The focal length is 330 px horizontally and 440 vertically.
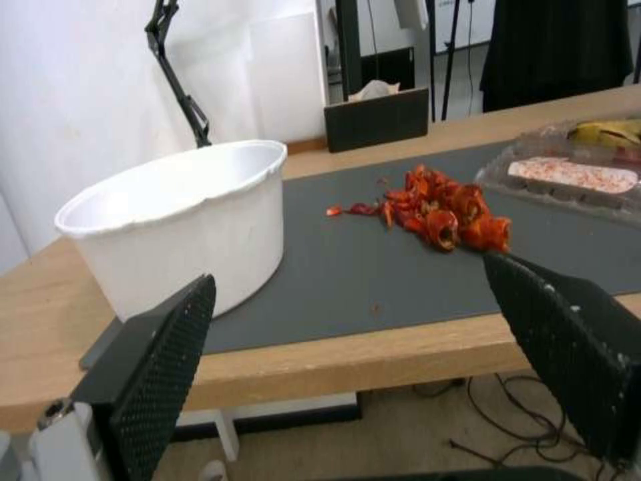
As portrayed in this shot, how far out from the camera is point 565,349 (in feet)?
0.273

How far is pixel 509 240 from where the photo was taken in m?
0.329

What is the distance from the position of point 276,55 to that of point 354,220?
0.450 metres

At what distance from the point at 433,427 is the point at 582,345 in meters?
1.151

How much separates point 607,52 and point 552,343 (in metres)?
1.402

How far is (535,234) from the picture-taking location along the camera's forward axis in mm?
328

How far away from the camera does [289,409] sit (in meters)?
1.170

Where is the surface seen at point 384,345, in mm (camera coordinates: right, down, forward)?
(48, 58, 245)

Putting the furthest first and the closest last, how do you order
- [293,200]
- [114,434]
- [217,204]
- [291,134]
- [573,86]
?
[573,86] → [291,134] → [293,200] → [217,204] → [114,434]

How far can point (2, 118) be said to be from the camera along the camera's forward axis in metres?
0.837

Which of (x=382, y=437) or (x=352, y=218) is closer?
(x=352, y=218)

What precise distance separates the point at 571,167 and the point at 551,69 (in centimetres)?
95.2

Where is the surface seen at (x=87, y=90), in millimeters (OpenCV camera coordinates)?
(-595, -293, 814)

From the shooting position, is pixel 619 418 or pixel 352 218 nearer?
pixel 619 418

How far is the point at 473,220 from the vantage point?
356 mm

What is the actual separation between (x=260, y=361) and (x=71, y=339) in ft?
0.723

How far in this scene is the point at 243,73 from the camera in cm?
79.8

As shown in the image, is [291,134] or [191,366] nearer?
[191,366]

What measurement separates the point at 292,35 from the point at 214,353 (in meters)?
0.616

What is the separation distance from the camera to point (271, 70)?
2.446ft

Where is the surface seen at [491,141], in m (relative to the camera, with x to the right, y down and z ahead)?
(0.324, -0.146, 0.612)

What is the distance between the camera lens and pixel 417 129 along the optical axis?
72.2 cm

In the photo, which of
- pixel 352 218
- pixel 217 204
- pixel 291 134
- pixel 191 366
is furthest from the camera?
pixel 291 134
